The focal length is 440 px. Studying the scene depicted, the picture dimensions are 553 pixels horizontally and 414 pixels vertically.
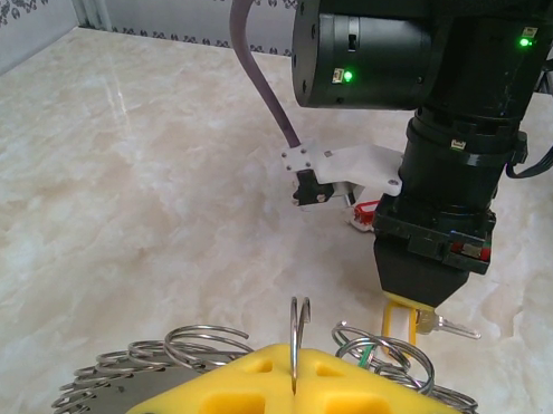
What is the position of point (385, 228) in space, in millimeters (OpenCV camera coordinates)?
(61, 12, 244)

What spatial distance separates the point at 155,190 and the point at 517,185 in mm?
351

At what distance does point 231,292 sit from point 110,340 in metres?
0.09

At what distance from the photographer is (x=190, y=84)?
572mm

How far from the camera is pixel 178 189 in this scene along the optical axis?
0.43 meters

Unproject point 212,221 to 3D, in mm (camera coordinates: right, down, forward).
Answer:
(-56, 13, 395)

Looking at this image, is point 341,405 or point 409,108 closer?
point 341,405

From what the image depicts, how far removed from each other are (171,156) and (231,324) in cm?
21.3

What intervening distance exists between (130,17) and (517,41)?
0.72m

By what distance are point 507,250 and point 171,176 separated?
31.6 cm

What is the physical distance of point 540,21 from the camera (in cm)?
17.9

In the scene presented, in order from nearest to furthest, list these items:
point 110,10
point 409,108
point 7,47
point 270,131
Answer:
point 409,108
point 270,131
point 7,47
point 110,10

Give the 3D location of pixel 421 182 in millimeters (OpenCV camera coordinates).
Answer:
(79, -13, 238)

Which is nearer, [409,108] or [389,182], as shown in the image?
[409,108]

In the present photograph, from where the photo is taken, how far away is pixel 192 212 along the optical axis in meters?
0.40

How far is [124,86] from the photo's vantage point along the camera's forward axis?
0.57 m

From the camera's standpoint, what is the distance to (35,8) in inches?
26.57

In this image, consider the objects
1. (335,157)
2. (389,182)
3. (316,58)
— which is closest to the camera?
(316,58)

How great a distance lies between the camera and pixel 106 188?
430 millimetres

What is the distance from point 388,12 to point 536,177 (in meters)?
0.33

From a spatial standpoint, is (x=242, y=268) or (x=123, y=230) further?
(x=123, y=230)

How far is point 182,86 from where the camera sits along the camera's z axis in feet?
1.87

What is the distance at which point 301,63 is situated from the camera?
0.22m
